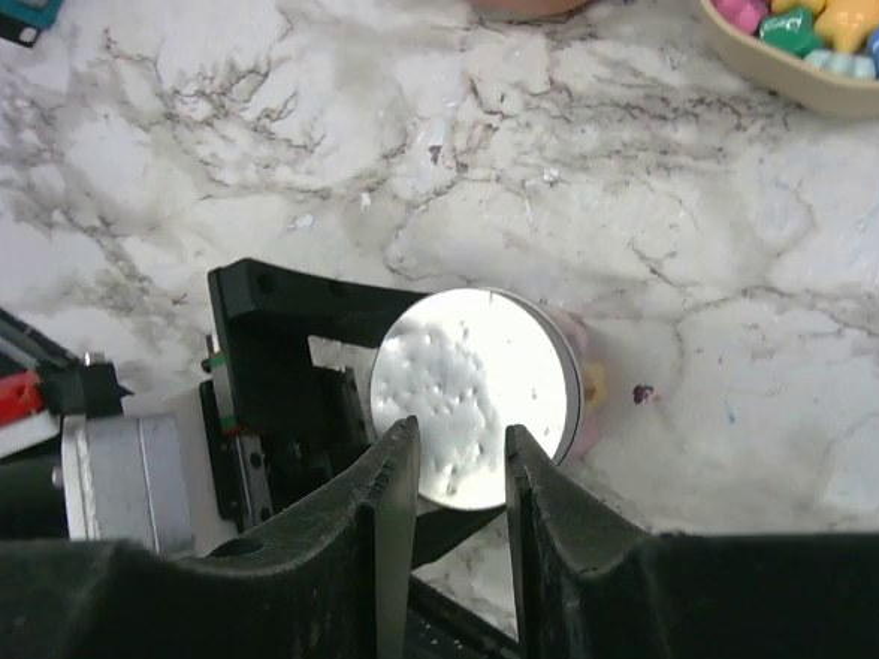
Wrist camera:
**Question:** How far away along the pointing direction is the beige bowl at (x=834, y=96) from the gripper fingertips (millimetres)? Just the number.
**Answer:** 108

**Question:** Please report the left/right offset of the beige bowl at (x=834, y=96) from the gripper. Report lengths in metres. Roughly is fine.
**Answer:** right 0.12

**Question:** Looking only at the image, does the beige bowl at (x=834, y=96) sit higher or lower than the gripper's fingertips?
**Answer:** higher

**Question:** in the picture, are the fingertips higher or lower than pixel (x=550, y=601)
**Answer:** higher

